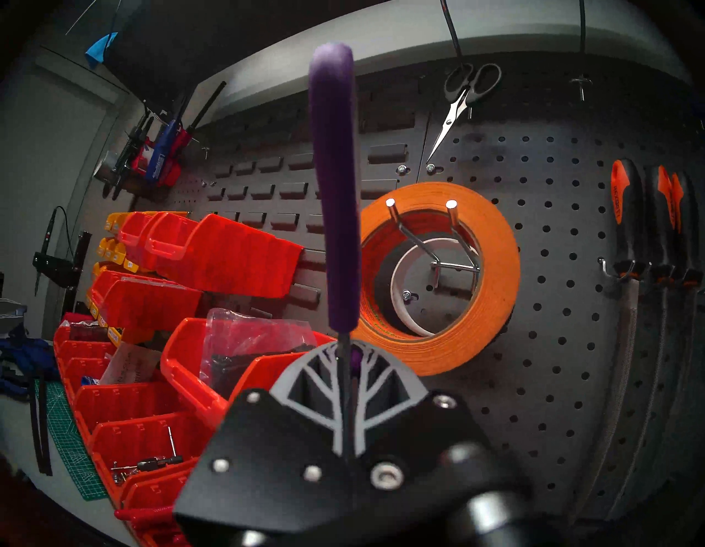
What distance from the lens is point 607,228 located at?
8.05 inches

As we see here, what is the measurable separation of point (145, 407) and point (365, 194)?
47.1 centimetres

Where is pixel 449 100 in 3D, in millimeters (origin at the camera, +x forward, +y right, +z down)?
(255, 104, -175)

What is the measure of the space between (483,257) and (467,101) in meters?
0.196

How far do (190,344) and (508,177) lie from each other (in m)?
0.348

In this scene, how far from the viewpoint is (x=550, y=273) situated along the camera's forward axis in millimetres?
224

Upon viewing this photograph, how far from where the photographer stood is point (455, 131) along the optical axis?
301 mm

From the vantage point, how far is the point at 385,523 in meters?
0.041

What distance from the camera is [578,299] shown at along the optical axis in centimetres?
20.7

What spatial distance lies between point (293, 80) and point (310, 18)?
0.722ft

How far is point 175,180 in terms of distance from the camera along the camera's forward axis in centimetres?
64.9

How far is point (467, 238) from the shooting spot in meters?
0.154

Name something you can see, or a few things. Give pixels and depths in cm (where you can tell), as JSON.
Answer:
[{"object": "two-pronged wire hook", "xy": [450, 204]}, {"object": "purple-handled scissors", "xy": [335, 190]}, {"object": "orange tape roll", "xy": [496, 266], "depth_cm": 13.2}, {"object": "pegboard", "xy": [554, 345], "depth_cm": 21.0}]

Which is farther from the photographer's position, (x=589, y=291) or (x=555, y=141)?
(x=555, y=141)

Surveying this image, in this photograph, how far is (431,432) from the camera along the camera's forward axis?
64mm

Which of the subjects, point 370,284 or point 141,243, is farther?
point 141,243

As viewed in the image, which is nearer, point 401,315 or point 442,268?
point 401,315

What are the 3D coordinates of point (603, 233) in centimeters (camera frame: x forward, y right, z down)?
(20.6, 23.2, -3.4)
